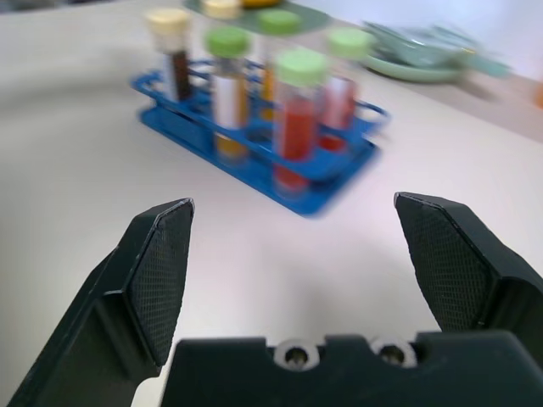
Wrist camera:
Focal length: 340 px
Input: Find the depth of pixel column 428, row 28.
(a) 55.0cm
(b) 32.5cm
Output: a
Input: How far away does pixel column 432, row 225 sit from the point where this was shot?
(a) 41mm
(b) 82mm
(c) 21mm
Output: b
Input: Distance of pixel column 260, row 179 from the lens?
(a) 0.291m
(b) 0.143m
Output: a
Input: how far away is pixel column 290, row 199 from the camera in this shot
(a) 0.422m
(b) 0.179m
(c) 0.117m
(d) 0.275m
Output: d
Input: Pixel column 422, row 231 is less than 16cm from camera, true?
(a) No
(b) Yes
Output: b
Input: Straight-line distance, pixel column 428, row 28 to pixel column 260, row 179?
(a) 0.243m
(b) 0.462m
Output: b
